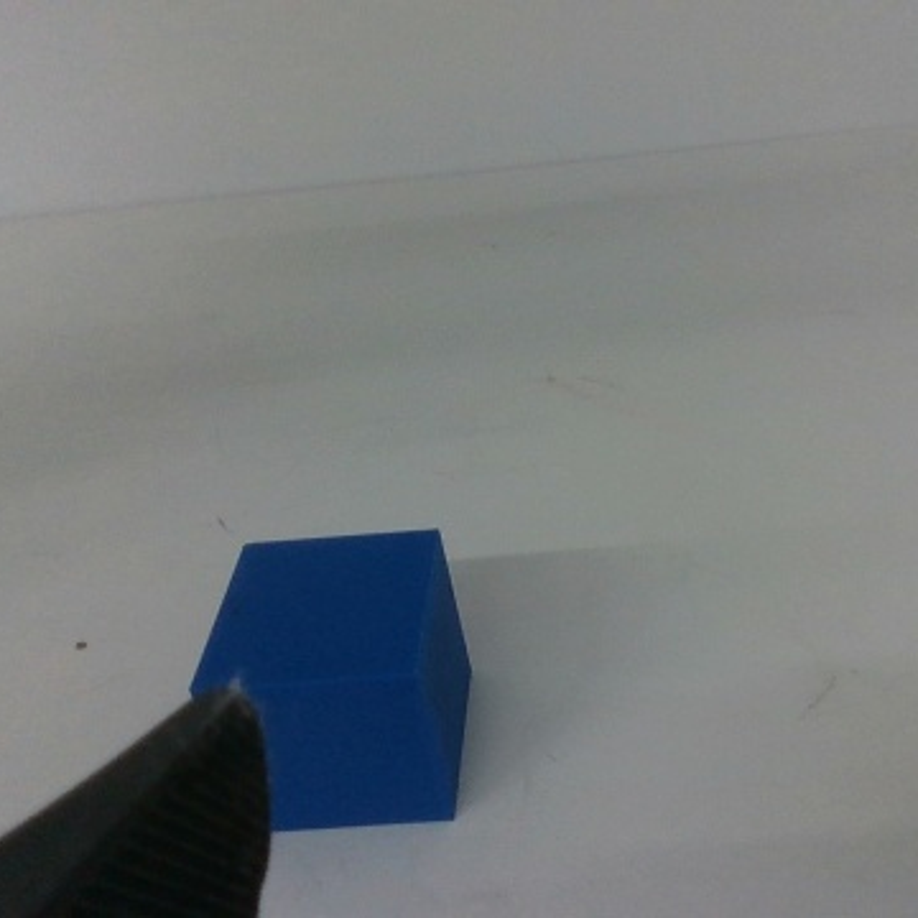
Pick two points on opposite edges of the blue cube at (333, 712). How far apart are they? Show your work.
Actual span: about 6.9 cm
Edges: (322, 538), (341, 825)
Span in the image = sqrt((341 - 322)^2 + (825 - 538)^2) = 288 px
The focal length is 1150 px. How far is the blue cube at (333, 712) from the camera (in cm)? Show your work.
Depth = focal length * actual span / span in the image = 1150 * 6.9 / 288 = 27.6 cm
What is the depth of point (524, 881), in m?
0.261
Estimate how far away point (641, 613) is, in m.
0.328
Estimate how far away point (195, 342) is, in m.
0.505
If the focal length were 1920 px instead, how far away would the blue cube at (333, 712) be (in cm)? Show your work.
Depth = focal length * actual span / span in the image = 1920 * 6.9 / 288 = 46.0 cm
